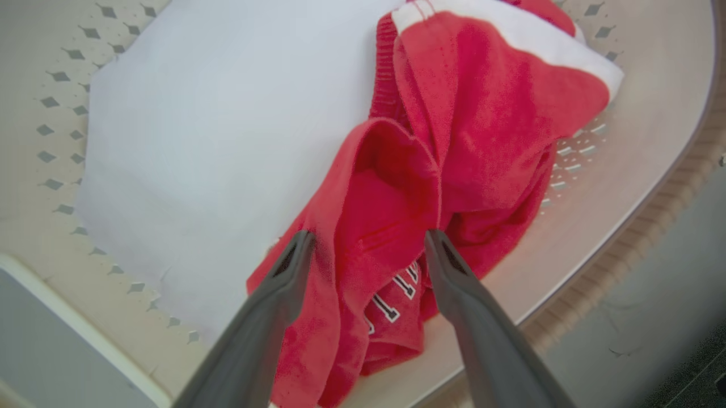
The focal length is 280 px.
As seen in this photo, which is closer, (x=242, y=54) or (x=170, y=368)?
(x=170, y=368)

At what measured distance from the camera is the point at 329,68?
0.16m

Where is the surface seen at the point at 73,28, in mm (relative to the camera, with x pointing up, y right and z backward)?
(89, -137, -120)

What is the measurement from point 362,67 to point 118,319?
7.09 inches

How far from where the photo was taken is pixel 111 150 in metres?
0.15

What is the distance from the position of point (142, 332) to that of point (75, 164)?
0.10 metres

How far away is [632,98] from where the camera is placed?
124mm

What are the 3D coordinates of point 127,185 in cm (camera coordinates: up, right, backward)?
(1.7, -13.4, -15.2)

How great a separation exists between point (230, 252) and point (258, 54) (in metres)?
0.11

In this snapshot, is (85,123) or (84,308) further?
(85,123)

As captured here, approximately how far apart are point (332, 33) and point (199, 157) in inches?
4.09

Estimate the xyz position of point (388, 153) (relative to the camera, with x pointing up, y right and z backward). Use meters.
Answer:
(0.030, 0.012, -0.131)

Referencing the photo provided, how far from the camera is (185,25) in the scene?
146mm

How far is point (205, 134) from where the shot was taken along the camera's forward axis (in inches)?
6.16

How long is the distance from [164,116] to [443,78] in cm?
15.1

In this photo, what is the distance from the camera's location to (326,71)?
6.23 inches

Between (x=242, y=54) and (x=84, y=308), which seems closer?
(x=84, y=308)

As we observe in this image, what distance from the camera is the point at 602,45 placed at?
0.13 meters

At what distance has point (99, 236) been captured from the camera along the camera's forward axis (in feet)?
0.46

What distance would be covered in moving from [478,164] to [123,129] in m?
0.19

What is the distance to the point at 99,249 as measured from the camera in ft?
0.45
